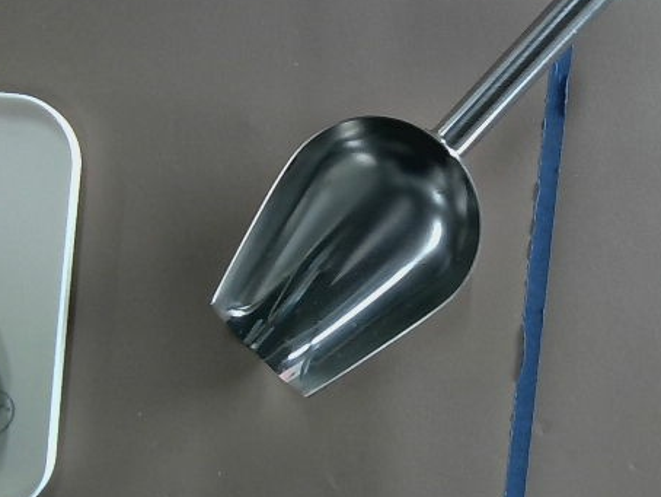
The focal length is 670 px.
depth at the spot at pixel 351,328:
33 cm
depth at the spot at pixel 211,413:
38 cm
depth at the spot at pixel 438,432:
36 cm
